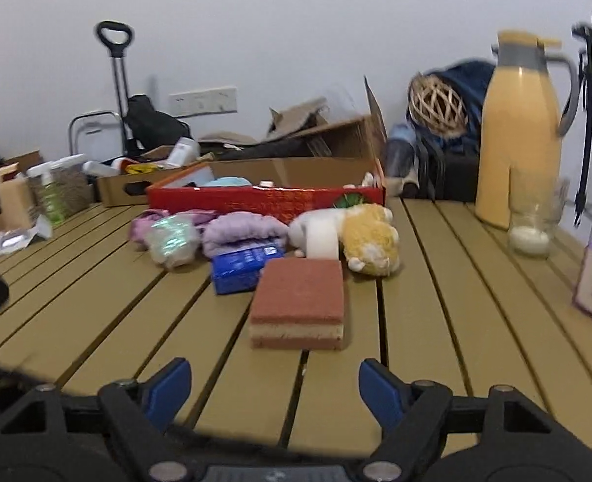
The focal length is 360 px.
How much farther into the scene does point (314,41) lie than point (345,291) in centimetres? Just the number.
74.4
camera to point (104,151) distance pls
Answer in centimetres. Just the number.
134.1
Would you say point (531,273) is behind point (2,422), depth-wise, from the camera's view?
yes
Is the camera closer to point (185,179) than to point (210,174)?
yes
